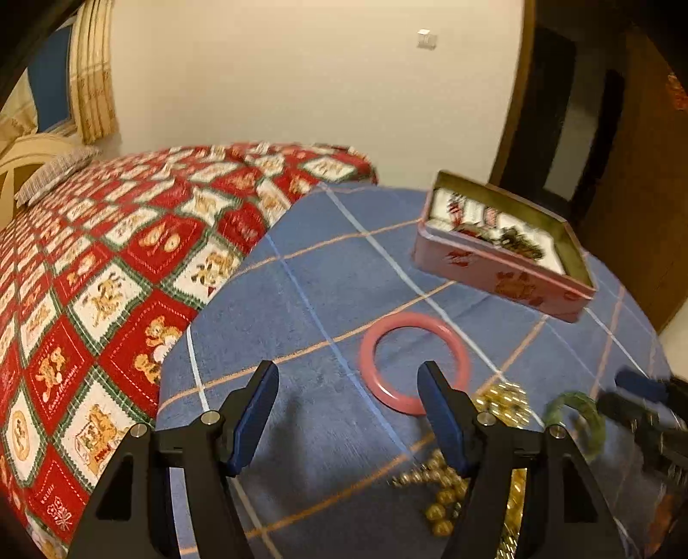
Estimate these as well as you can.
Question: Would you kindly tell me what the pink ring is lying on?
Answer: A blue checked cloth

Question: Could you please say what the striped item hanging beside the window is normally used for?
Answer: Covering the window

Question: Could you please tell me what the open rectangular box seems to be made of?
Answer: Metal

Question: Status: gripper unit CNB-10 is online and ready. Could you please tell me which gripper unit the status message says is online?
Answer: CNB-10

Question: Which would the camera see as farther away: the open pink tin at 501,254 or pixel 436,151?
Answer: It would be pixel 436,151.

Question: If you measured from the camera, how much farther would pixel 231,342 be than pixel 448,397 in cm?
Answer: Roughly 7.6 cm.

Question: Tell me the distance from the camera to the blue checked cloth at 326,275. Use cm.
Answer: 21.6 cm.

